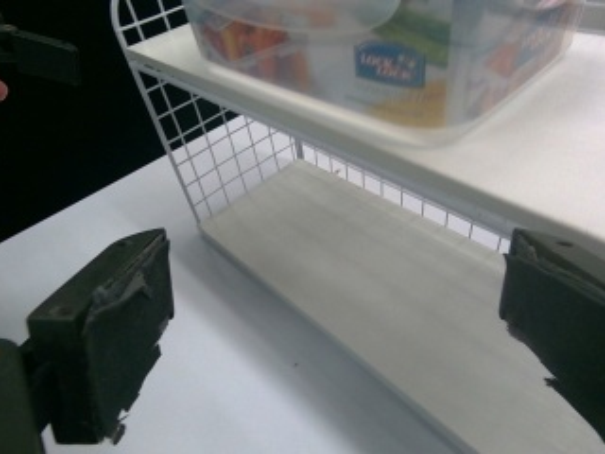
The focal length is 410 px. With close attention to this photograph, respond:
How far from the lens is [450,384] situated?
279mm

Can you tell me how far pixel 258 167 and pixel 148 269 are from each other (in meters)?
0.452

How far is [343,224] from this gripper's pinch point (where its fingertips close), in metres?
0.299

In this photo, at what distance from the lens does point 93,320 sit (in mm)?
64

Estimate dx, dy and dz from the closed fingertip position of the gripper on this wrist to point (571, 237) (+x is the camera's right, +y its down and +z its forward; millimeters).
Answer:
(72, -3, 10)

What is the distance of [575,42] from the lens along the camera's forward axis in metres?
0.210

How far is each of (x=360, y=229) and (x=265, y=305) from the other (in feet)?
0.380

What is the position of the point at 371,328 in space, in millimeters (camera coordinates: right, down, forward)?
(54, 79, 320)

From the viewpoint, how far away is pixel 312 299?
349mm

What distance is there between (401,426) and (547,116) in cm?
21.6

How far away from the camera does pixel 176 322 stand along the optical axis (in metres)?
0.373

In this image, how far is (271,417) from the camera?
11.74 inches

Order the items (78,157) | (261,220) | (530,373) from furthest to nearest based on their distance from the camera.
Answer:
(78,157), (261,220), (530,373)

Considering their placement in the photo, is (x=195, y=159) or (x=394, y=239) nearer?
(x=394, y=239)

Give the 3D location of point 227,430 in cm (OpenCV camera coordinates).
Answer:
(-5.4, 14.7, 29.6)

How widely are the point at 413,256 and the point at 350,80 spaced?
23.0 centimetres

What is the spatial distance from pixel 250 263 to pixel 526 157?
0.927ft

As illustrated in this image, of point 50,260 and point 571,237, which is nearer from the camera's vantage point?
point 571,237

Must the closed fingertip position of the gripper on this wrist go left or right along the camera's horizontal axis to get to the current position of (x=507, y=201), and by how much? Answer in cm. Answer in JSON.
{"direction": "right", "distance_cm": 5.8}

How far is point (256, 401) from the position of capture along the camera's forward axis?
30.8 cm

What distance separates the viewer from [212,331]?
359 mm

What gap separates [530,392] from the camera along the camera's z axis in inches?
10.50

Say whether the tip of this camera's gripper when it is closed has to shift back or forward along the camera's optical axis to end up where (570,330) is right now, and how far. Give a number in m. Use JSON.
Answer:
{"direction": "back", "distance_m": 0.039}

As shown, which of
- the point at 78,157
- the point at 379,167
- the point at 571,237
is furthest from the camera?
the point at 78,157

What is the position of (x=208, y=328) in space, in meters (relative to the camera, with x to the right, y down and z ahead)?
(-0.083, 0.089, 0.363)

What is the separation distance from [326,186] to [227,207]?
0.367 ft
